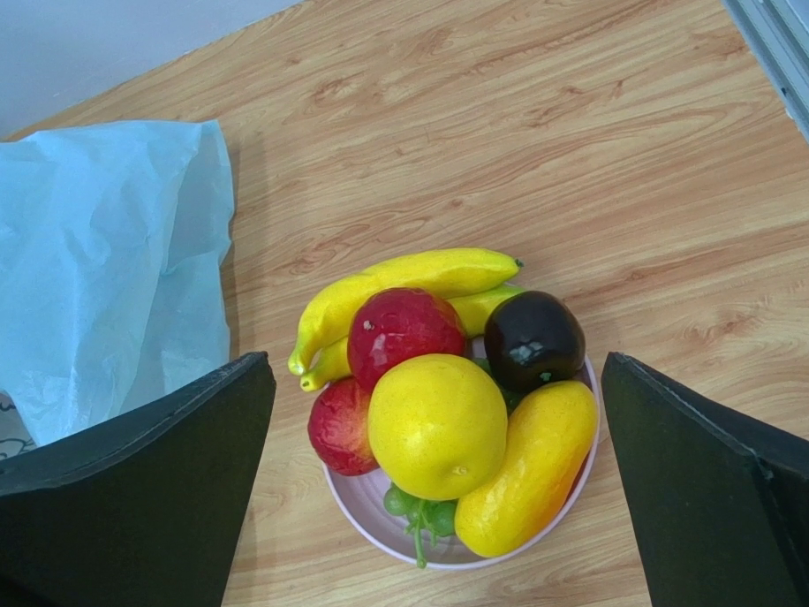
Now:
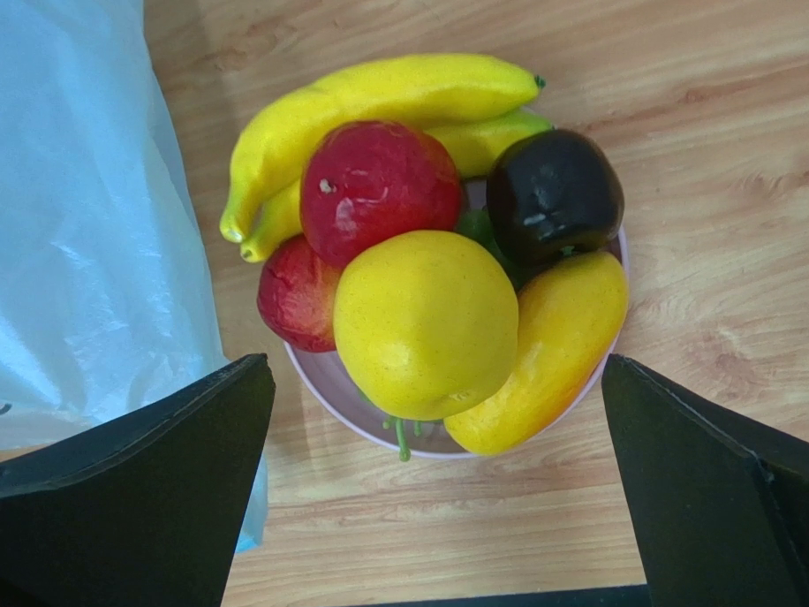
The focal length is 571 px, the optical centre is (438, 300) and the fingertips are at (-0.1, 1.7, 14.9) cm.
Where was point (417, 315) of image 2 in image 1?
[428, 399]
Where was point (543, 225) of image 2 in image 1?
[524, 353]
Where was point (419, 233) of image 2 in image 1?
[432, 354]
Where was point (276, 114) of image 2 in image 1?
[335, 289]
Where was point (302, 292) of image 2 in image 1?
[344, 415]
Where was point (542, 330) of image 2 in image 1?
[527, 433]
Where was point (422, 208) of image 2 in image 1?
[435, 340]
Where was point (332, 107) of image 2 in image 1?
[374, 284]
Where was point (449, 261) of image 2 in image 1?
[452, 366]
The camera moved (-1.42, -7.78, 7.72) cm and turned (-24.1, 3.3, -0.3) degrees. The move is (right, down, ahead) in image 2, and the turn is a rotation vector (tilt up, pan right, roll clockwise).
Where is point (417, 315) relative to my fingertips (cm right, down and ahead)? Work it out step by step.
In image 1: (428, 399)
Lens distortion: small
With the camera's turn undone = (428, 399) rotated by (24.1, -3.3, 0.3) degrees = (394, 155)
Disparity in y = 155 − 315 = -160 px
Pixels from centre = 155 − 300 = -145 px
Depth = (focal length × move down − pixels from centre × move ahead) ÷ disparity = (571 × (-7.78) − (-145) × 7.72) ÷ (-160) = (-4442.38 − (-1119.4)) ÷ (-160) = -3322.98 ÷ (-160) = 20.8 cm
Right of the camera = (x − centre x) × depth ÷ focal length = (417 − 438) × 20.8 ÷ 571 = -0.8 cm
Down from the camera = (y − centre y) × depth ÷ focal length = (315 − 300) × 20.8 ÷ 571 = 0.5 cm
Offset = (right, down, depth) − fingertips = (-0.8, 0.5, 20.8) − (-0.1, 1.7, 14.9) = (-0.7, -1.2, 5.9) cm
Between the fingers? no
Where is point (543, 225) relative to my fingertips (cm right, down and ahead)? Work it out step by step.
In image 1: (524, 353)
Lens distortion: small
With the camera's turn undone = (524, 353) rotated by (24.1, -3.3, 0.3) degrees = (494, 106)
Disparity in y = 106 − 225 = -119 px
Pixels from centre = 106 − 300 = -194 px
Depth = (focal length × move down − pixels from centre × move ahead) ÷ disparity = (571 × (-7.78) − (-194) × 7.72) ÷ (-119) = (-4442.38 − (-1497.68)) ÷ (-119) = -2944.7 ÷ (-119) = 24.7 cm
Right of the camera = (x − centre x) × depth ÷ focal length = (543 − 438) × 24.7 ÷ 571 = 4.5 cm
Down from the camera = (y − centre y) × depth ÷ focal length = (225 − 300) × 24.7 ÷ 571 = -3.2 cm
Offset = (right, down, depth) − fingertips = (4.5, -3.2, 24.7) − (-0.1, 1.7, 14.9) = (4.6, -4.9, 9.8) cm
Between the fingers? no
